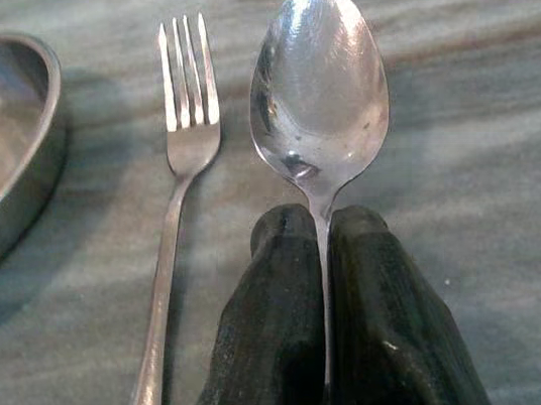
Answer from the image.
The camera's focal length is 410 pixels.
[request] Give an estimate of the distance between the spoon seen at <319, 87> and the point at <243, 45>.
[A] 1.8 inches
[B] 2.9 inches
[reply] [B]
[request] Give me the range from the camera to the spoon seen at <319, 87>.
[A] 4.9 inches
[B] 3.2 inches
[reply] [A]
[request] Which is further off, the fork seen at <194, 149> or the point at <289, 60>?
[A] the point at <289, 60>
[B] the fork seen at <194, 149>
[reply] [B]
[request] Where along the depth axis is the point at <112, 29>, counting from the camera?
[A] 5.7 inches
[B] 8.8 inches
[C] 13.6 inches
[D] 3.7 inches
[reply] [B]
